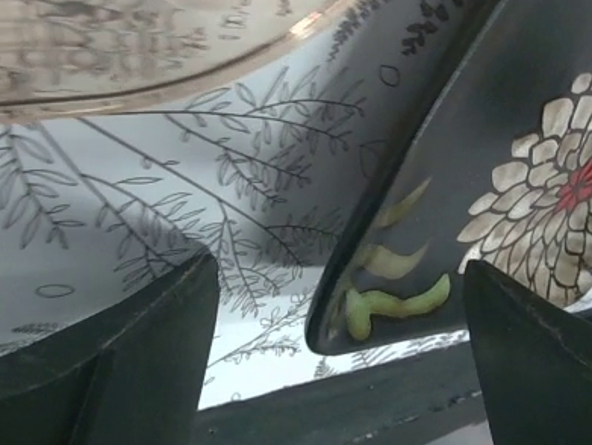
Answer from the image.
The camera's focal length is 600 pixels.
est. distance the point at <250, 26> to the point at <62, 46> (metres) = 0.034
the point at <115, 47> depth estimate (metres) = 0.101
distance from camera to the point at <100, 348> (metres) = 0.091
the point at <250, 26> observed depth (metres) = 0.112
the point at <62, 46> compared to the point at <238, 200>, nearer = point at <62, 46>
